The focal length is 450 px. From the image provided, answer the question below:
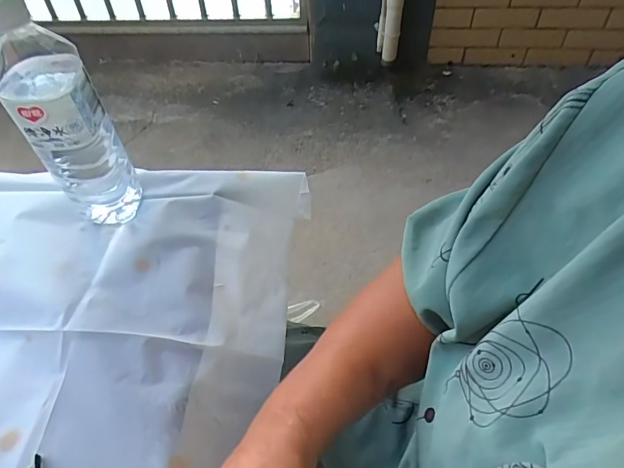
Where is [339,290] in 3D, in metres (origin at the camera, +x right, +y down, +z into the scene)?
(0.061, 0.128, 1.021)

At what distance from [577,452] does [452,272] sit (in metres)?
0.105

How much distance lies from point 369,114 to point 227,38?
61.1 cm

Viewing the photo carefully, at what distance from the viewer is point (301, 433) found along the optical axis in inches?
9.78

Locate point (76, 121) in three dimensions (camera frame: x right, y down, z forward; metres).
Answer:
(-0.188, -0.089, 0.356)

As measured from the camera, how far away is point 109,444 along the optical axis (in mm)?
307

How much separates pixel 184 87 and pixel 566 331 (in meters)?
1.597

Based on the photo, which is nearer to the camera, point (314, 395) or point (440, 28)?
point (314, 395)

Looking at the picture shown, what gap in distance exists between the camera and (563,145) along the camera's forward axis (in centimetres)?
22.2

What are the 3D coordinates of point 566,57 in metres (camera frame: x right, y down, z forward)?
(0.778, -0.541, 1.436)

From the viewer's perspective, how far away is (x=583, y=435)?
190 mm

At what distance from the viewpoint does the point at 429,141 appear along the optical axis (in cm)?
133.1

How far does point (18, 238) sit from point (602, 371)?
462 mm

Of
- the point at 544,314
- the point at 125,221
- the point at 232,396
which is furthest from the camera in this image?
the point at 125,221

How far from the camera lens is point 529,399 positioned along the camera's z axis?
0.696 feet

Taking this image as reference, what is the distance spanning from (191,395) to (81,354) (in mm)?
97

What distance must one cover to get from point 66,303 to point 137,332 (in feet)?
0.241

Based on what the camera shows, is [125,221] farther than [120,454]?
Yes

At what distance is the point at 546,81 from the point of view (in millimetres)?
1429

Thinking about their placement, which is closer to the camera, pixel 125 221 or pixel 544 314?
pixel 544 314

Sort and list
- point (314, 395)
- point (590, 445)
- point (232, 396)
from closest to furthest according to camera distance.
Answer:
point (590, 445) → point (314, 395) → point (232, 396)

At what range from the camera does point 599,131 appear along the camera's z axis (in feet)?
0.698

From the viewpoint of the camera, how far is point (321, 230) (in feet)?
3.607
